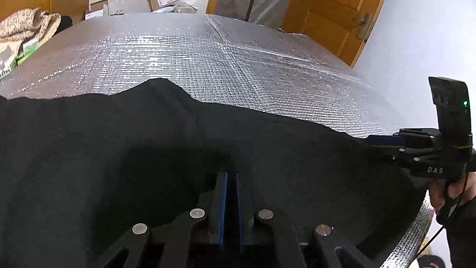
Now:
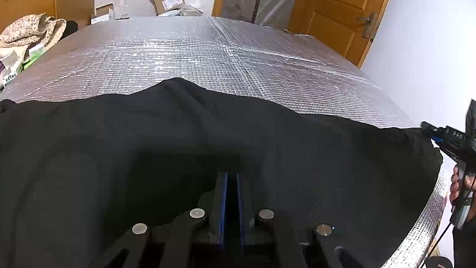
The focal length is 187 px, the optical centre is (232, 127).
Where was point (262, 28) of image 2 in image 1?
[256, 26]
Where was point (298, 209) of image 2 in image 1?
[291, 205]
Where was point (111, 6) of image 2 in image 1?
[106, 2]
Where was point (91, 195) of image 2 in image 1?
[86, 191]
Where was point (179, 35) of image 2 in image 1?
[174, 31]
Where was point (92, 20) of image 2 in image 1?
[87, 16]
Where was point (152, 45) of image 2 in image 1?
[147, 42]
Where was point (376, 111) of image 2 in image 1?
[369, 111]
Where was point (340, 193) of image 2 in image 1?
[333, 190]
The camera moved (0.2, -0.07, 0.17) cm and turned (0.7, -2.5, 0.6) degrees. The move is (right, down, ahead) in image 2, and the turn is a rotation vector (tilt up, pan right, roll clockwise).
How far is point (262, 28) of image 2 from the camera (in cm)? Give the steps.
Same point in image 1: (256, 26)
Lens distortion: too large to triangulate
Depth by eye ≈ 55.0 cm
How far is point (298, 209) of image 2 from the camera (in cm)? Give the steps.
Same point in image 1: (291, 205)
Lens distortion: too large to triangulate
Depth by eye ≈ 11.6 cm
